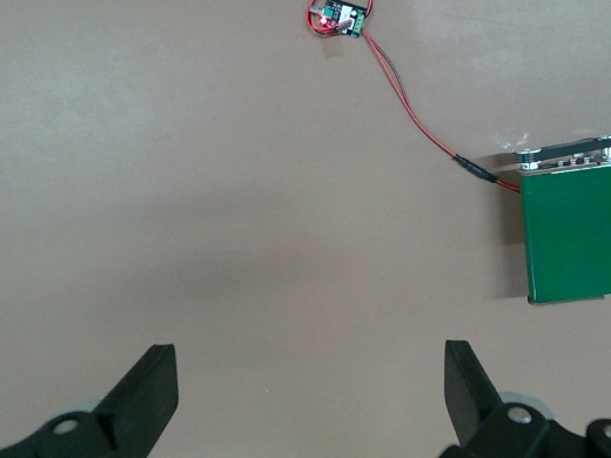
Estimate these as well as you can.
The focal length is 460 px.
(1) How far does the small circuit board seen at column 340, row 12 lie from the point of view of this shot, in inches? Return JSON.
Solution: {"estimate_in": 20.9}
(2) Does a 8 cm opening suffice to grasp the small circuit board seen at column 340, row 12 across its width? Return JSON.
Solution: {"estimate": true}
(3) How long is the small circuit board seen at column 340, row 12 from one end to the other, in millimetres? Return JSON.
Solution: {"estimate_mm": 50}
